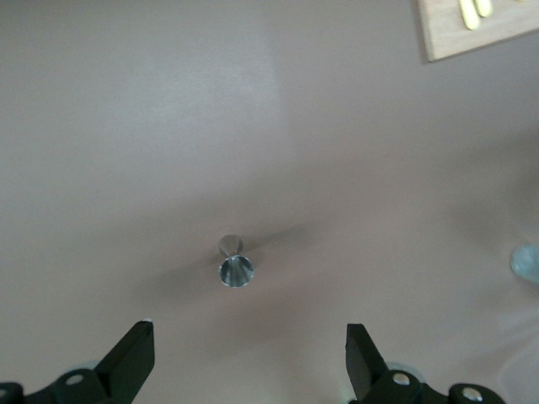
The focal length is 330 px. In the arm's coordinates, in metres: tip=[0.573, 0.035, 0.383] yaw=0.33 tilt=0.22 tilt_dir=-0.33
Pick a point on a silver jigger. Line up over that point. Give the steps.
Silver jigger: pixel (237, 271)
Where the gripper would land: (223, 191)
Gap right in the picture ≈ 0.010 m
Gap up in the picture ≈ -0.097 m
Picture right, in the arm's axes = (cos(yaw), sin(yaw)) = (cos(0.33), sin(0.33)) = (0.946, 0.324)
Picture up, in the arm's axes = (-sin(yaw), cos(yaw)) = (-0.324, 0.946)
Move = gap right * picture right + gap up * picture up = 0.010 * (0.946, 0.324) + (-0.097) * (-0.324, 0.946) = (0.041, -0.089) m
Goal = tip + move = (0.573, 0.035) + (0.041, -0.089) = (0.614, -0.054) m
Distance to move = sqrt(0.041^2 + (-0.089)^2) = 0.098 m
Lined up before moving (within 0.02 m)? 0.098 >= 0.02, so no
